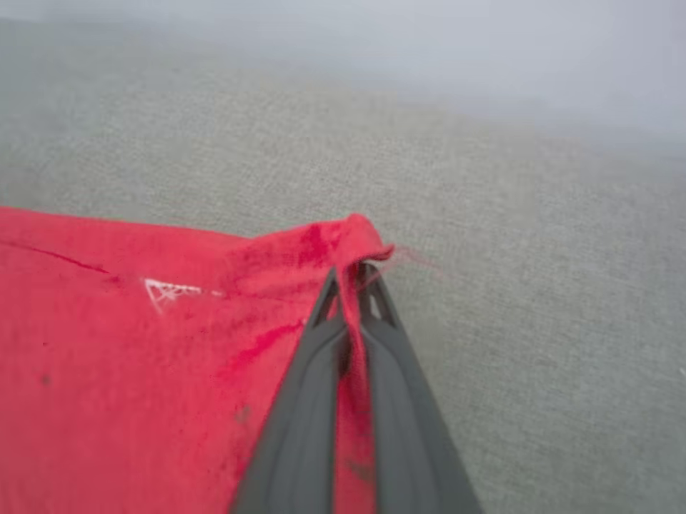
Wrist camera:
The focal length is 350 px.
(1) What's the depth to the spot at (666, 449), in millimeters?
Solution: 149
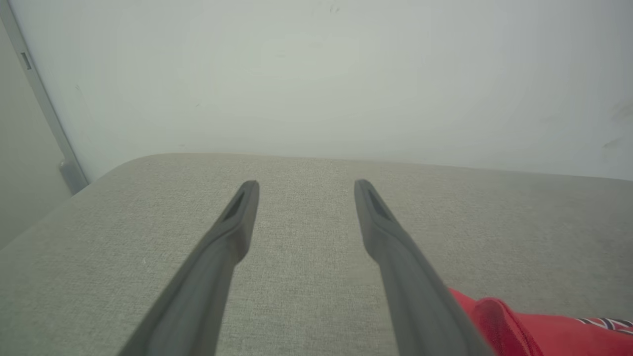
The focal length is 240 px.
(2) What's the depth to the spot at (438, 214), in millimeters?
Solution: 315
